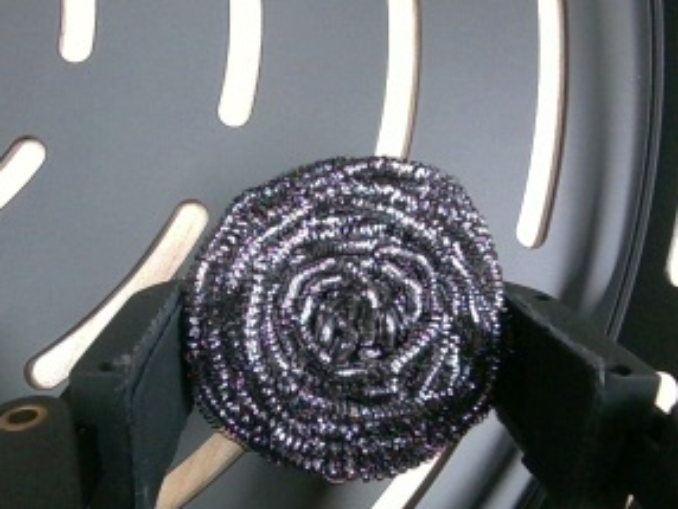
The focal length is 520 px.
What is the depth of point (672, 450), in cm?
6.2
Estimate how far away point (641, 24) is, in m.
0.137
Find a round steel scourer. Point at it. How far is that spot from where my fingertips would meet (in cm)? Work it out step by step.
Where the fingertips would meet: pixel (335, 318), depth ~ 11.4 cm
Round steel scourer: pixel (344, 290), depth ~ 7.2 cm
Forward = object depth - fingertip depth = 7.2 - 11.4 = -4.2 cm
Right of the fingertips ~ -0.2 cm
Down from the fingertips ~ -0.7 cm
Distance = sqrt(forward**2 + right**2 + down**2) = sqrt((-4.2)**2 + (-0.2)**2 + (-0.7)**2) = 4.3 cm
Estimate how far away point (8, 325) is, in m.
0.119
